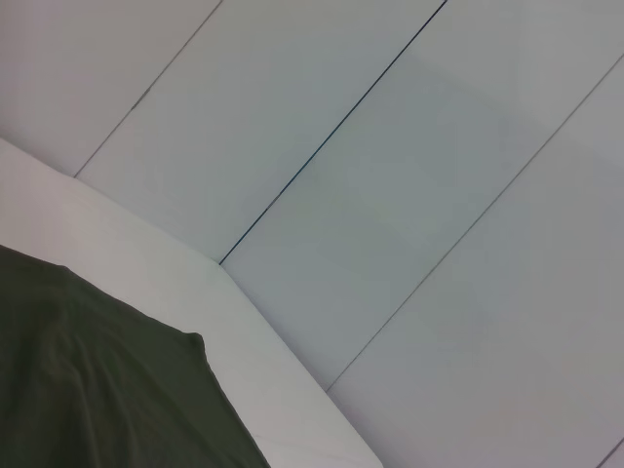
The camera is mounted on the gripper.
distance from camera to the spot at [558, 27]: 1133 millimetres.
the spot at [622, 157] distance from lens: 991 millimetres.
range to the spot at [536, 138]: 1073 millimetres.
